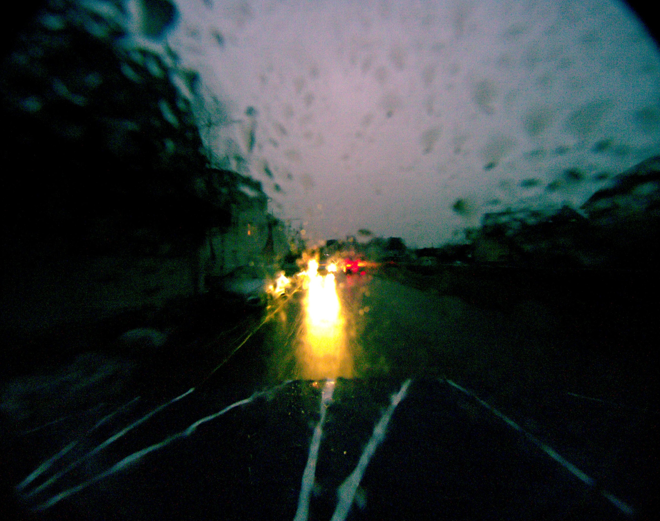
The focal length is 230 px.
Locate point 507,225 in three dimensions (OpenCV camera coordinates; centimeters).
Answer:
(3302, -713, 4335)

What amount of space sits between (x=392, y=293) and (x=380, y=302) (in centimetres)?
256

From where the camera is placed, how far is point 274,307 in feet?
28.1

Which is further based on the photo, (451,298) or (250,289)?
(451,298)

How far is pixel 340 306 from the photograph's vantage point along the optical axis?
28.0 ft

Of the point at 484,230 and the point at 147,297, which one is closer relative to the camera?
the point at 147,297

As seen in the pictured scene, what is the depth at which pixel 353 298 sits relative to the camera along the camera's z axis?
1026 centimetres

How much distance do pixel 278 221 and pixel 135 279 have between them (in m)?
24.8

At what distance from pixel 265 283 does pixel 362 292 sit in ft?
19.0

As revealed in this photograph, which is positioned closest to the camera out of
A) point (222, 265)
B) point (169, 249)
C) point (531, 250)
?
point (169, 249)

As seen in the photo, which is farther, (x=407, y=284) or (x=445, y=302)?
(x=407, y=284)

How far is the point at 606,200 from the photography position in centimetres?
2222

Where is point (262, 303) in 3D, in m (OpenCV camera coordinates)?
(-2.08, 1.23, 6.97)

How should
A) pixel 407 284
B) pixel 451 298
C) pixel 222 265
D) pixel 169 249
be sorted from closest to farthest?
pixel 169 249
pixel 451 298
pixel 407 284
pixel 222 265

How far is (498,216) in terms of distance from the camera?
46.5 metres

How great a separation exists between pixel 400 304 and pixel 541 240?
48.0 m

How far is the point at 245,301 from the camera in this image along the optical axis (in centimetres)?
661

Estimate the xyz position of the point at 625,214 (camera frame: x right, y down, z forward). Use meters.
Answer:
(26.64, -4.45, 20.99)

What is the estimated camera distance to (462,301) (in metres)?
8.36

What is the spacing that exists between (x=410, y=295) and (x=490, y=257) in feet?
139

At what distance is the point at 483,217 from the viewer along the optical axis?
47162mm

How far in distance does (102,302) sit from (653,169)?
34842 millimetres

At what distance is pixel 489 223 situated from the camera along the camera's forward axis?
1771 inches
